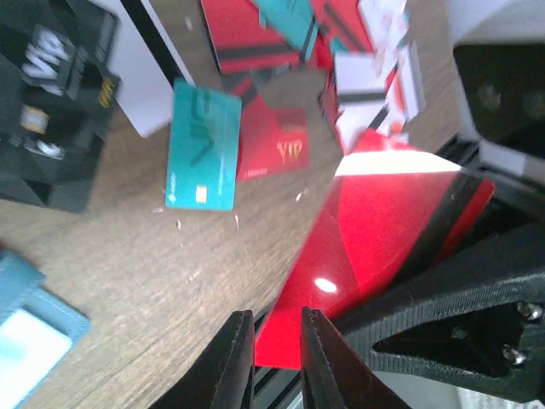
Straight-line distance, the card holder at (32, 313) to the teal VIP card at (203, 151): 138 millimeters.
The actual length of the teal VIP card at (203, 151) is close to 86 millimeters.
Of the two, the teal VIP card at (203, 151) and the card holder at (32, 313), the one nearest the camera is the card holder.
